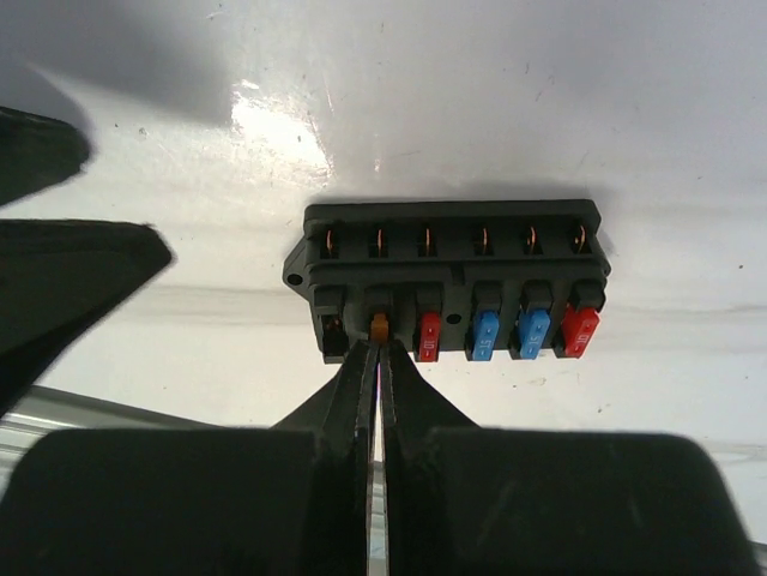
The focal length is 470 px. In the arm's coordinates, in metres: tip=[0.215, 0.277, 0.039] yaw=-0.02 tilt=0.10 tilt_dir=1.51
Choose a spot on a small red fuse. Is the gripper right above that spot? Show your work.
Small red fuse: at (579, 324)
Going straight down, the gripper lands at: (371, 273)
Gap right in the picture ≈ 0.064 m
Gap up in the picture ≈ 0.010 m, ignoring height (the point only appears below the landing spot because of the viewpoint)
Picture right, in the arm's axes = (cos(yaw), sin(yaw)) = (cos(-0.02), sin(-0.02)) = (1.000, -0.020)
Picture up, in the arm's axes = (-sin(yaw), cos(yaw)) = (0.020, 1.000)
Move = gap right * picture right + gap up * picture up = 0.064 * (1.000, -0.020) + 0.010 * (0.020, 1.000) = (0.064, 0.009) m
Target = tip + move = (0.215, 0.277) + (0.064, 0.009) = (0.279, 0.286) m
Length of the move = sqrt(0.064^2 + 0.009^2) = 0.065 m
Lined up (within 0.02 m)? 0.065 >= 0.02, so no
